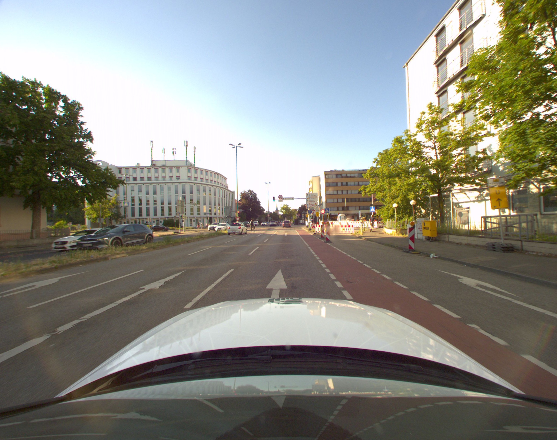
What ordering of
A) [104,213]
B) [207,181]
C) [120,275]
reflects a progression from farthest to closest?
[207,181]
[104,213]
[120,275]

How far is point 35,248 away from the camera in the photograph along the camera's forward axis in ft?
56.6

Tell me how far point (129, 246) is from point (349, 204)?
68.7 meters

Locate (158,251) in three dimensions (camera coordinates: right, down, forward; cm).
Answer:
(-700, 180, 1180)

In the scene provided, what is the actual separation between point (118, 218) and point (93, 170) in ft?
176

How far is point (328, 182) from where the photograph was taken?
72.3 meters

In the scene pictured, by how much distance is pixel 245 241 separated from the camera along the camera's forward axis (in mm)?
16476

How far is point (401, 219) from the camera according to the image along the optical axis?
19860 millimetres

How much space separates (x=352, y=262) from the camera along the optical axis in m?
7.54

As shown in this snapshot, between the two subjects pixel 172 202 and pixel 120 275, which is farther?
pixel 172 202

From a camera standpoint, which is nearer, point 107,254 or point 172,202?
point 107,254

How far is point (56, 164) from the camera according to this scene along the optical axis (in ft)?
68.8

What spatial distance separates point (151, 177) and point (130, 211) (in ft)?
42.8

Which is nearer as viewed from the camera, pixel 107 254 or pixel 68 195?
pixel 107 254

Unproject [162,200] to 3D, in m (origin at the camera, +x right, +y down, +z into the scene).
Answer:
(-40.61, -5.92, 70.43)

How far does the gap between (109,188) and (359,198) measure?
221 ft

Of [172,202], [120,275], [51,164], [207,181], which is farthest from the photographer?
[207,181]

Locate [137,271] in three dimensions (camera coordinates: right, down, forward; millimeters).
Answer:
(-4743, 1700, 6838)

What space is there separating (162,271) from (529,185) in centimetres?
1984

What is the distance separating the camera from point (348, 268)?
6.59 metres

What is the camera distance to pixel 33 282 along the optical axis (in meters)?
5.71

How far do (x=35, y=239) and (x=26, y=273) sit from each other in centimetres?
2108

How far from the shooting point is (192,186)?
72.3 meters
